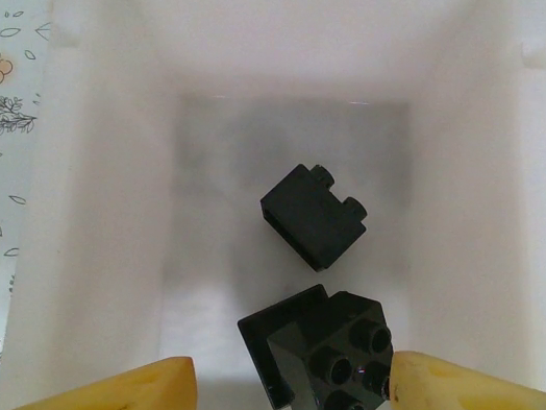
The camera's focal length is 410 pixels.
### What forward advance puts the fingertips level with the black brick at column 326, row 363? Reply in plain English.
Moving straight along its axis, the tool tip reaches the level of the black brick at column 326, row 363 after 1.4 centimetres.

